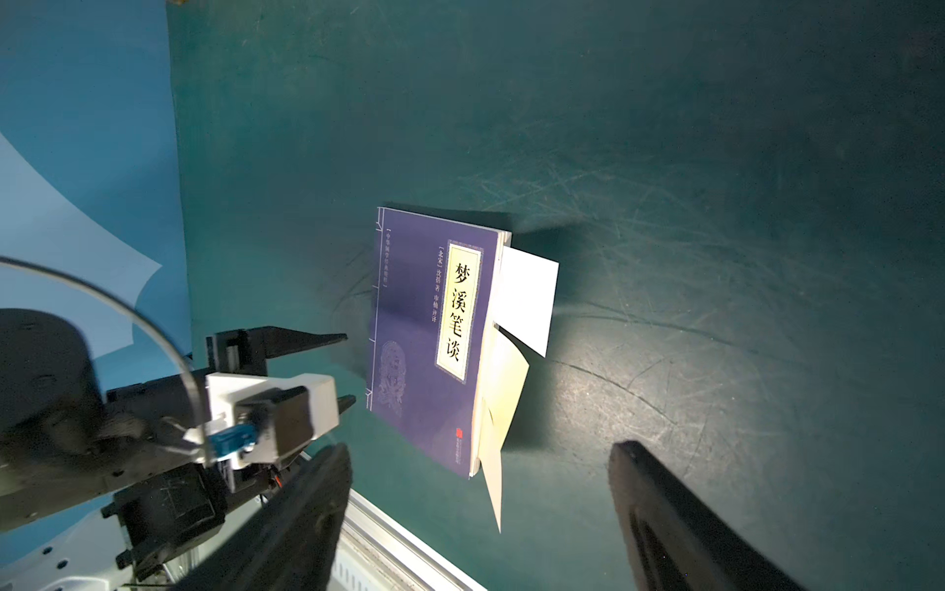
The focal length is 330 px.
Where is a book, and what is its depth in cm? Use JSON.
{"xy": [448, 370], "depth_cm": 26.0}
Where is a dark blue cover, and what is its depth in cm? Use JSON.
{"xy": [418, 397], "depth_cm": 28.1}
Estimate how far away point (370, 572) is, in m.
0.35
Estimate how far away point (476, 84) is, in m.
0.23
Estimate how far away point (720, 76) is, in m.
0.17
